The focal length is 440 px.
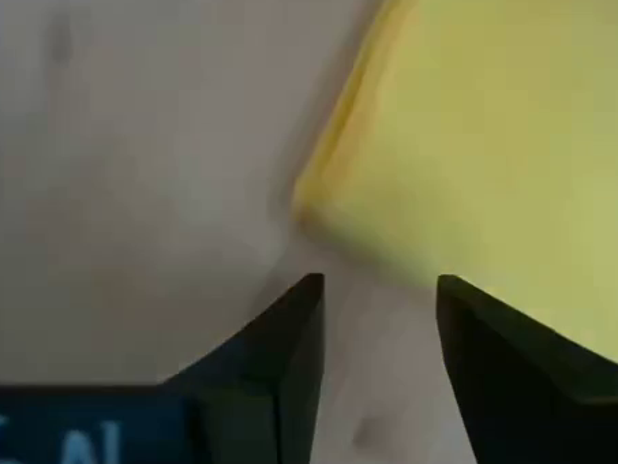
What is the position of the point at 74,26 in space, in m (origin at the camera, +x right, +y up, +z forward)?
(-0.049, 0.043, 0.093)

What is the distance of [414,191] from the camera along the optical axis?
5.30 inches

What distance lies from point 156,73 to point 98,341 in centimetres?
6.0

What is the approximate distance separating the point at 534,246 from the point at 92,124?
5.71 inches

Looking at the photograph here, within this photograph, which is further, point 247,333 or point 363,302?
point 363,302

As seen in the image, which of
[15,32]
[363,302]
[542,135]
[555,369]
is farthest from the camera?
[542,135]

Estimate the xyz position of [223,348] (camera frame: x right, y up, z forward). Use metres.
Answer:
(-0.014, -0.019, 0.073)

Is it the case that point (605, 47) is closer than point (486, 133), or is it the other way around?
point (486, 133)

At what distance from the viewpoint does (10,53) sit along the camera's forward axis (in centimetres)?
8.8

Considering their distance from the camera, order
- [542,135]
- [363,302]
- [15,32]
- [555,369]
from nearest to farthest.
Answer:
1. [555,369]
2. [15,32]
3. [363,302]
4. [542,135]

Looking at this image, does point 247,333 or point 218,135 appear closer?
point 247,333

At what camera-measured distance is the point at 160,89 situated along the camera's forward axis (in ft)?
0.332

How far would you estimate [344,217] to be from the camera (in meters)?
0.124

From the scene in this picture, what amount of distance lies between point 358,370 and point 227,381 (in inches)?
2.82

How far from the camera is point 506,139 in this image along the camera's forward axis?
6.00 inches

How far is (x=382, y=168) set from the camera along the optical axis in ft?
0.425

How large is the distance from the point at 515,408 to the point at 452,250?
0.271 feet

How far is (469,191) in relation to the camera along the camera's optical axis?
0.145 meters

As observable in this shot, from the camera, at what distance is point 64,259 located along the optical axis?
0.093m

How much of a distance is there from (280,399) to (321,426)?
2.07 inches

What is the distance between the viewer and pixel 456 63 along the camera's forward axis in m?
0.143

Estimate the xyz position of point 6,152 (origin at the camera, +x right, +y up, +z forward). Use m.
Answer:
(-0.059, 0.015, 0.088)

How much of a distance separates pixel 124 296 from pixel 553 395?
0.083 m
